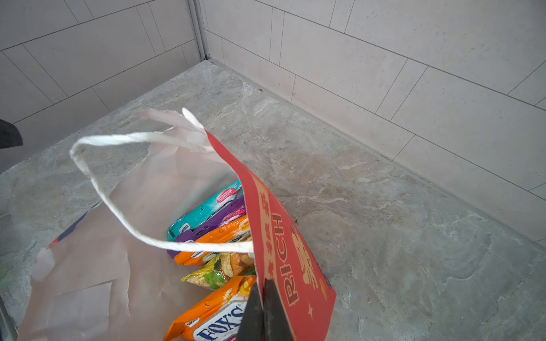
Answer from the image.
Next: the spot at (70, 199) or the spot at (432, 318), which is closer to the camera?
spot at (432, 318)
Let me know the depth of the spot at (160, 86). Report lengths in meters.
0.626
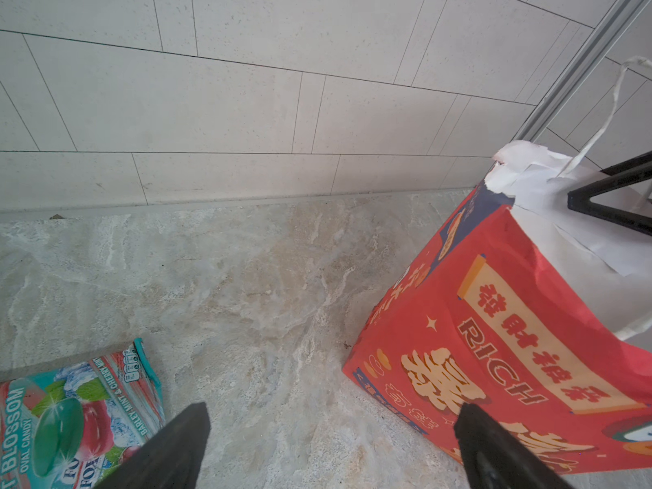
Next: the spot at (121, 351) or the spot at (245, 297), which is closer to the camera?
spot at (121, 351)
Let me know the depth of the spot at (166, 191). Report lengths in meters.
0.467
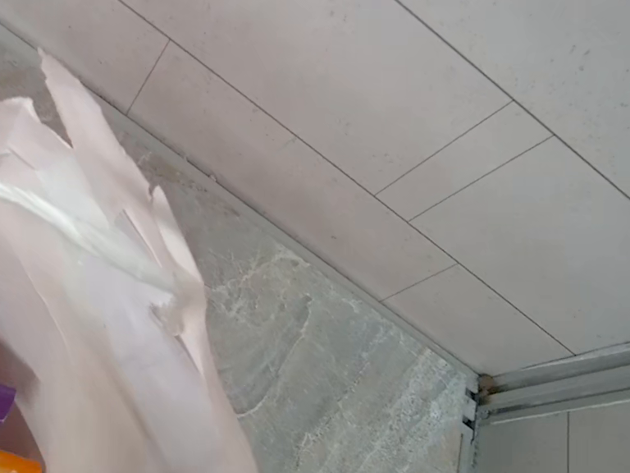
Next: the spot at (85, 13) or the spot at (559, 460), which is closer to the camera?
spot at (85, 13)
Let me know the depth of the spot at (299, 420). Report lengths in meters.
0.469
